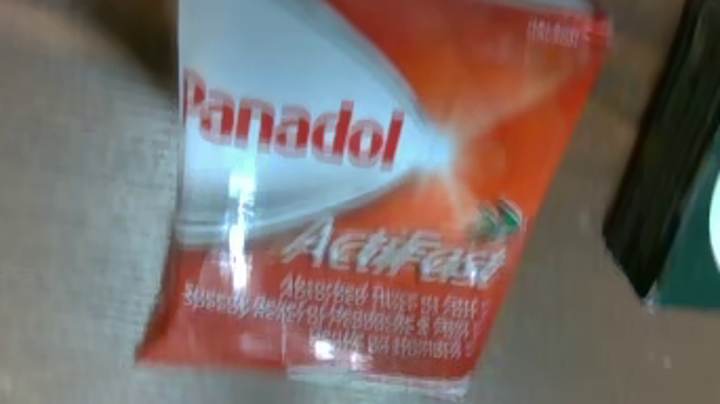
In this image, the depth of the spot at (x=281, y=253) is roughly 4.6 in.
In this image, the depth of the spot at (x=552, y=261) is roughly 6.7 in.
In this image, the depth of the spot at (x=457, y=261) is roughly 4.9 in.
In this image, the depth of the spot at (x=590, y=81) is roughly 4.5 in.
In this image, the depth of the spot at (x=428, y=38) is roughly 4.2 in.
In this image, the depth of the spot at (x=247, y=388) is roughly 7.1 in.
